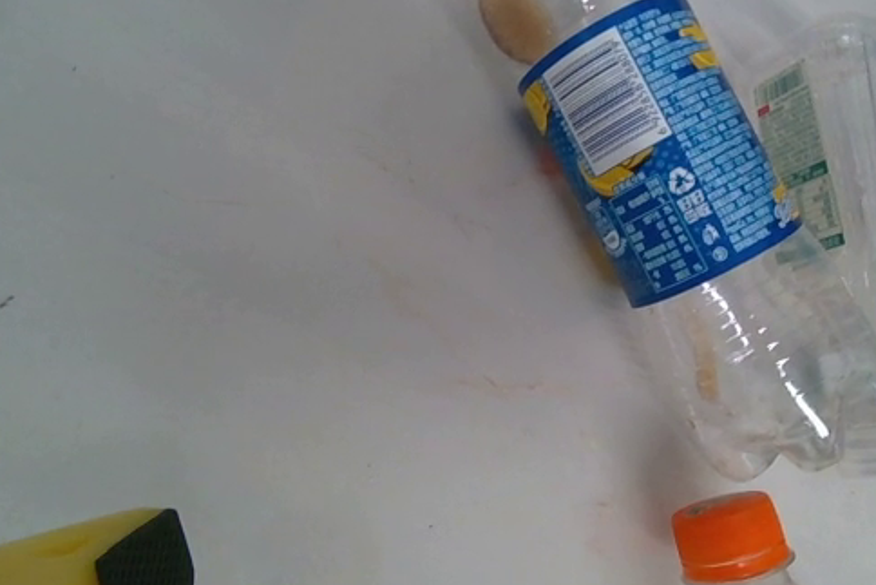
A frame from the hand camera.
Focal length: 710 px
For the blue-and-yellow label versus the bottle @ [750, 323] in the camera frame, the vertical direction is up.
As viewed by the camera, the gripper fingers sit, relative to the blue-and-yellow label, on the left.
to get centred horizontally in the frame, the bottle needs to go left.
